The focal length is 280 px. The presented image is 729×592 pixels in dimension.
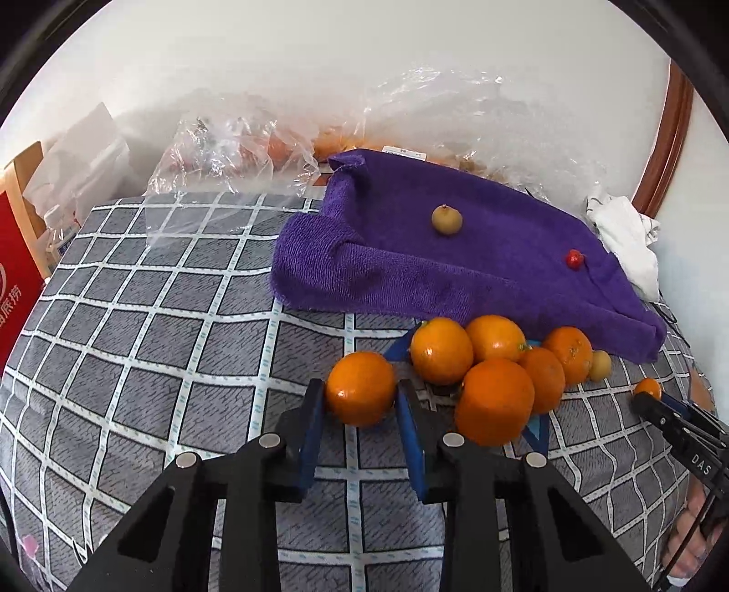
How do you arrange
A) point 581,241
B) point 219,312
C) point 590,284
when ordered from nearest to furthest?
point 219,312, point 590,284, point 581,241

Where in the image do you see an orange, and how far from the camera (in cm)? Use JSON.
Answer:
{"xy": [361, 388], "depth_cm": 10.6}

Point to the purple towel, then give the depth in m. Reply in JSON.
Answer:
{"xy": [456, 269], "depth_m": 0.149}

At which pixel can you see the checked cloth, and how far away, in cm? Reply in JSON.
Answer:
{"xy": [151, 328], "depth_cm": 13.3}

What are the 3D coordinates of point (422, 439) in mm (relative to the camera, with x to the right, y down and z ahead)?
(19, 38, 79)

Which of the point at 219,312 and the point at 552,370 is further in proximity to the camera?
the point at 219,312

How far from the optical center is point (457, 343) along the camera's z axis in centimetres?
12.8

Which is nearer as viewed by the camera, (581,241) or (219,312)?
(219,312)

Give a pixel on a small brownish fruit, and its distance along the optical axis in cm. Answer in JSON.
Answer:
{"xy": [447, 220], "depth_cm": 21.9}

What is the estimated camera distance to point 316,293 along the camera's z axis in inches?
5.97

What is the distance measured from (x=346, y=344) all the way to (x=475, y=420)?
0.078 meters

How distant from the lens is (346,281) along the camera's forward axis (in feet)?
0.487

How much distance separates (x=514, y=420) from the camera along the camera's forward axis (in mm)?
102

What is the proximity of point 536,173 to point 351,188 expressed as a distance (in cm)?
34.4

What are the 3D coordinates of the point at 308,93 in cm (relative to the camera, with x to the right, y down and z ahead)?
(-7.7, -33.3, 31.7)

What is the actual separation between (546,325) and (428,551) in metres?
0.157

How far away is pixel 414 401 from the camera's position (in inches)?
3.90

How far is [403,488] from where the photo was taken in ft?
0.338

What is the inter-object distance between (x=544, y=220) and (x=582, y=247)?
0.068m

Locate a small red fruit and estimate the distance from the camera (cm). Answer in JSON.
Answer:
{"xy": [574, 258], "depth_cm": 24.4}

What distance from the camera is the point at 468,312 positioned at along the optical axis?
15.8 cm

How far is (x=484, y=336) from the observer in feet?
0.439
